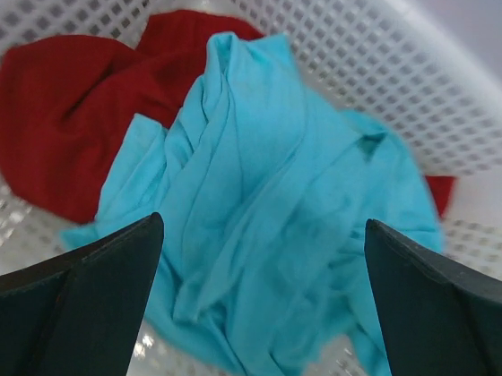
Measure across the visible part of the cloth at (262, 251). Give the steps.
Real size ≈ 21.2 cm
Endpoints: (178, 347), (377, 122)
Size in the image = √((377 - 178)² + (347 - 122)²) = 300 px
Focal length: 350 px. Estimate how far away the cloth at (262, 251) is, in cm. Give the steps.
Depth = focal length × real size / size in the image = 350 × 21.2 / 300 = 24.7 cm
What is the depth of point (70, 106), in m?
0.202
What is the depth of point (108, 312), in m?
0.103
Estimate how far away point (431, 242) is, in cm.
25.8
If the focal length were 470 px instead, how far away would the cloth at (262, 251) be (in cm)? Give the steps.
Depth = focal length × real size / size in the image = 470 × 21.2 / 300 = 33.2 cm
